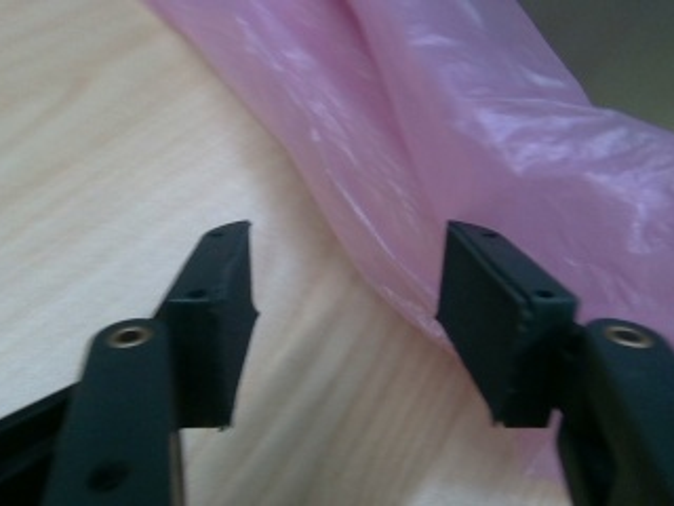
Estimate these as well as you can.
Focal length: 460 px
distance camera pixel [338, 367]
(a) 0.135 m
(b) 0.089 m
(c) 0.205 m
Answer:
a
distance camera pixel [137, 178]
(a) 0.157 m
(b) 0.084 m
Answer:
a
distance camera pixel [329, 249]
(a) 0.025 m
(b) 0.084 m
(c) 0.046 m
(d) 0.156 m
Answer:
d
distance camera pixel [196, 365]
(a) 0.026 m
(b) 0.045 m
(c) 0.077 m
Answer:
c
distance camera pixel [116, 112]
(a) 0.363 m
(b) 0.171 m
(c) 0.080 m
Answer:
b
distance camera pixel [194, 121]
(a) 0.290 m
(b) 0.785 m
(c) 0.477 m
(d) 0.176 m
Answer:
d
